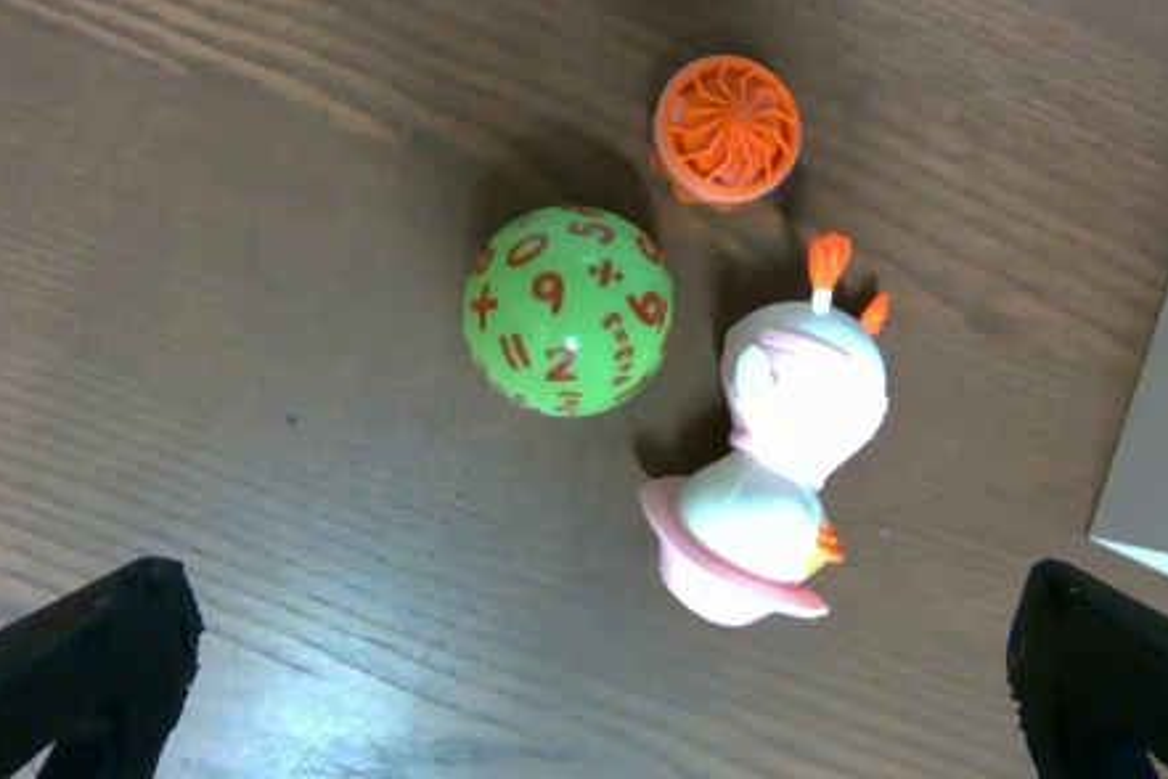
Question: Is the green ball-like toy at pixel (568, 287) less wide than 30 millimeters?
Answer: no

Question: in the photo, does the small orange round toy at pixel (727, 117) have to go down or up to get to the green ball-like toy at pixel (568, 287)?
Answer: down

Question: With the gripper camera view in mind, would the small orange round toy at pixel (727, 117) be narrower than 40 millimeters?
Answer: no

